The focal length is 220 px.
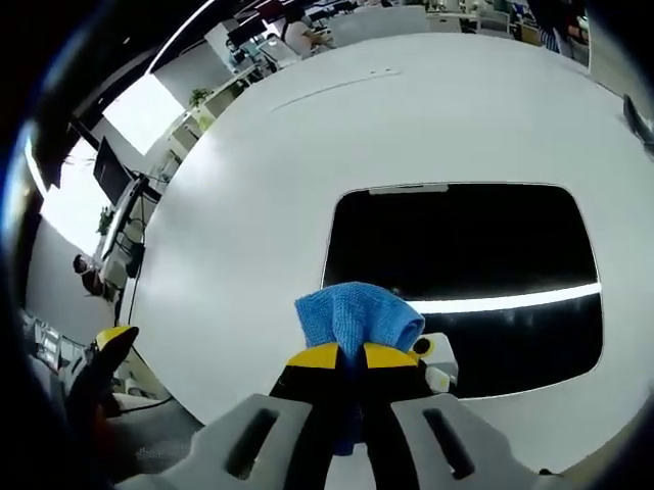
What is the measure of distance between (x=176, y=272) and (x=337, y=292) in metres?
0.289

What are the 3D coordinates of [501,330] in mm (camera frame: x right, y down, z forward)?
(105, 53, 103)

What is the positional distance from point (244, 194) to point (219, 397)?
0.828 ft

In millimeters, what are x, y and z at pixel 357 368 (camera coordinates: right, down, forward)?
(9, 59, 94)

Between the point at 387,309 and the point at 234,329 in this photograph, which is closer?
the point at 387,309

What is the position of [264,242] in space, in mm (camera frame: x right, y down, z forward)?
(-78, -6, 212)

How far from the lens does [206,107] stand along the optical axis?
2.752m

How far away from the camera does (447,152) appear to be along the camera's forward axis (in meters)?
0.183

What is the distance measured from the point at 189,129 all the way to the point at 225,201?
17.561 feet

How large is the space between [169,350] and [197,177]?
0.380m

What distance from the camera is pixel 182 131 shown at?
3.356 meters

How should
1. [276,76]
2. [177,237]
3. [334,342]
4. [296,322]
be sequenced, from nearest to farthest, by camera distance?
[334,342]
[296,322]
[177,237]
[276,76]

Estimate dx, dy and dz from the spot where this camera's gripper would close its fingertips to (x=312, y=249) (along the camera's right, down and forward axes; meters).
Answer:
(-0.035, -0.054, 0.059)

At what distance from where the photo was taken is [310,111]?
0.325m

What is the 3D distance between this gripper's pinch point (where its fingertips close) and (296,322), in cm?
5.6

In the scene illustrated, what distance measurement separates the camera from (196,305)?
0.692 feet

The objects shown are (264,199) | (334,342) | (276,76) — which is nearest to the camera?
(334,342)

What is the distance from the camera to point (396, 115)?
23.8 cm

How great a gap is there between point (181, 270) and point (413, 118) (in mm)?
384

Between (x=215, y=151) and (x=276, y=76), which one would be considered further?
(x=276, y=76)

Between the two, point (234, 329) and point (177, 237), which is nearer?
point (234, 329)

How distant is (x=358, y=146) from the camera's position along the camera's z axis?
0.230m

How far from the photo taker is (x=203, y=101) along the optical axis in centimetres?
273.1

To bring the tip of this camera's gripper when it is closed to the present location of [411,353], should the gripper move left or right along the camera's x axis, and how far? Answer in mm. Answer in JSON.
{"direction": "right", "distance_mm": 30}

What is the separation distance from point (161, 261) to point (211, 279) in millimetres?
198

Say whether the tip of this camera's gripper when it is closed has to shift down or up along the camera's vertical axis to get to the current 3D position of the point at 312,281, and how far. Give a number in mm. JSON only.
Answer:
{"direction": "up", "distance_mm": 29}

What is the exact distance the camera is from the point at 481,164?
0.162 metres
